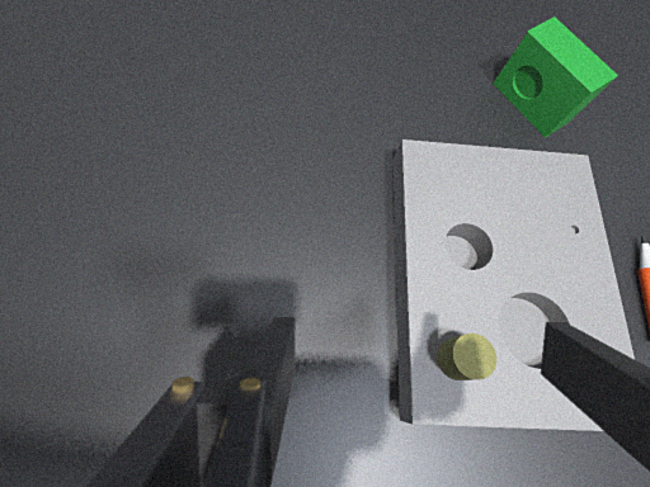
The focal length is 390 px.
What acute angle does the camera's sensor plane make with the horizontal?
21 degrees
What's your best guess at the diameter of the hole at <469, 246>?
1.4 inches
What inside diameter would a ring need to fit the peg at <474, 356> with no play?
1.1 inches
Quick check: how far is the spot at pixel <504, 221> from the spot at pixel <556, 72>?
5.4 inches
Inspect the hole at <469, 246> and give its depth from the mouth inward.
1.0 inches
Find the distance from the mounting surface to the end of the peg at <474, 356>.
1.0 inches
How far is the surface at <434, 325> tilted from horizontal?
0 degrees
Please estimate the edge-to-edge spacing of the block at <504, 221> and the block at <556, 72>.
1.4 inches
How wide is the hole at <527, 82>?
1.2 inches
